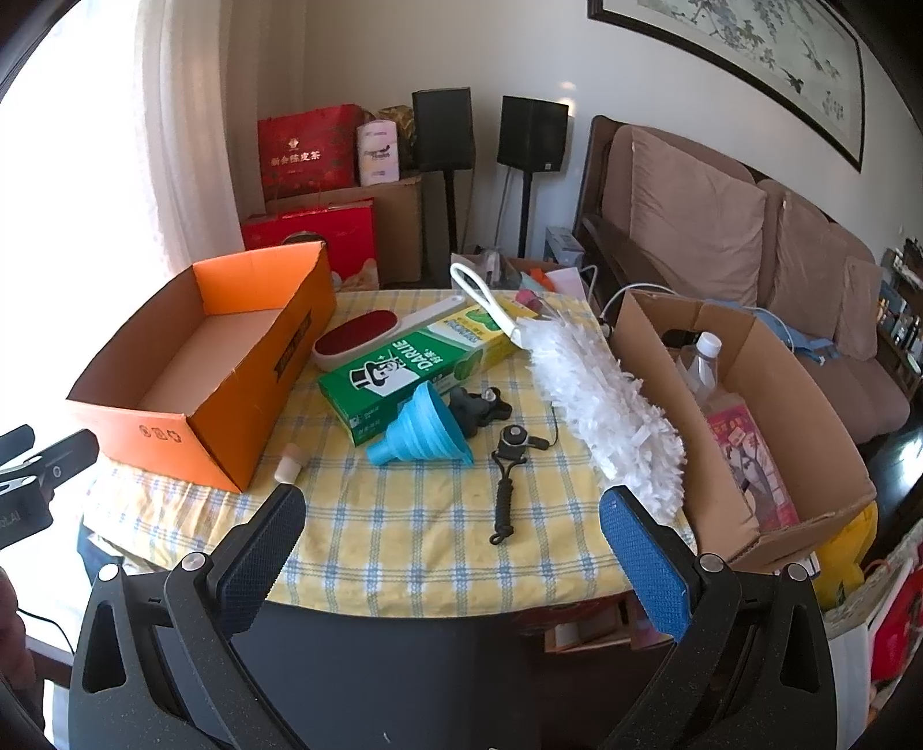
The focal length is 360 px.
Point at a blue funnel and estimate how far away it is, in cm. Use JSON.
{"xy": [421, 427], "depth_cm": 24.6}
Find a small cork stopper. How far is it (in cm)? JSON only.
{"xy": [287, 465], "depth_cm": 25.4}
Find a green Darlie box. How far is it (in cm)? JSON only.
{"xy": [404, 363], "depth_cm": 30.7}
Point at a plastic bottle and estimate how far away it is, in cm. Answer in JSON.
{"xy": [700, 361], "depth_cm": 33.4}
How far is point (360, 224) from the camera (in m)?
0.674
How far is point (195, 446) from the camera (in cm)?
19.9
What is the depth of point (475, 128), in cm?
88.9
